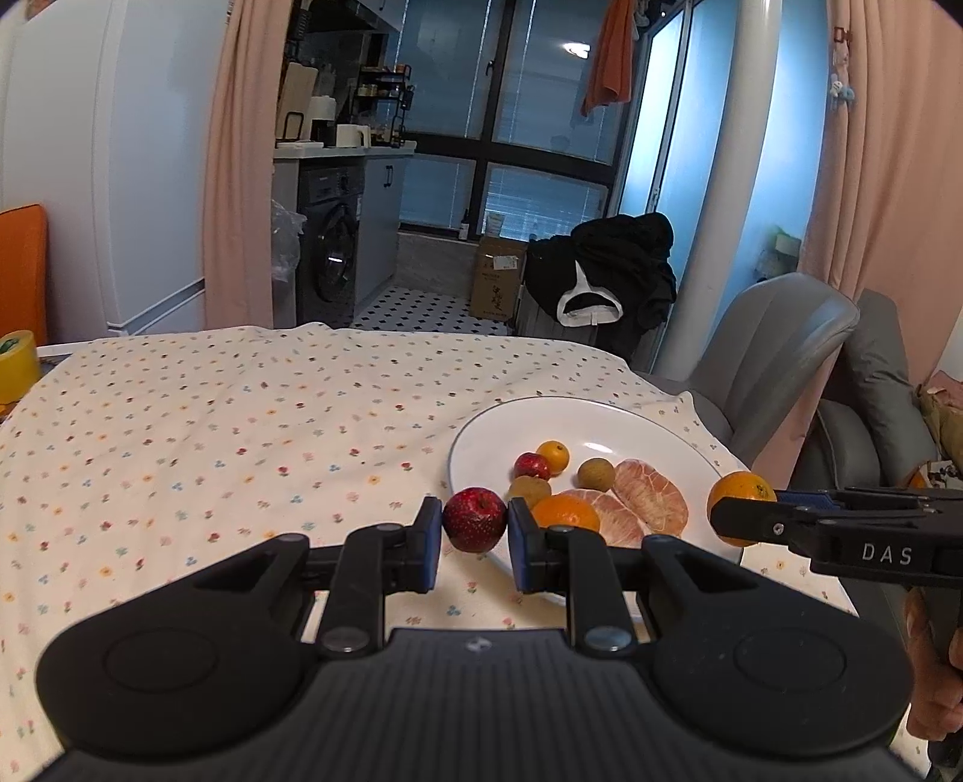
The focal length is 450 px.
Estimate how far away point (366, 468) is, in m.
0.306
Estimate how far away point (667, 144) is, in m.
1.537
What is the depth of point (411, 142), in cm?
238.3
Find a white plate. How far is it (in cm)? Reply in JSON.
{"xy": [489, 444], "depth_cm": 31.4}
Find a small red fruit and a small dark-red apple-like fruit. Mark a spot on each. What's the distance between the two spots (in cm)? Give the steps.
Small red fruit: at (533, 465), depth ~ 30.1 cm
Small dark-red apple-like fruit: at (473, 520), depth ~ 14.5 cm
Offset across the image ~ 3.9 cm
Depth offset = 30.1 - 14.5 = 15.6 cm
Total distance = sqrt(offset across the image**2 + depth offset**2) = sqrt(3.9**2 + 15.6**2) = 16.1 cm
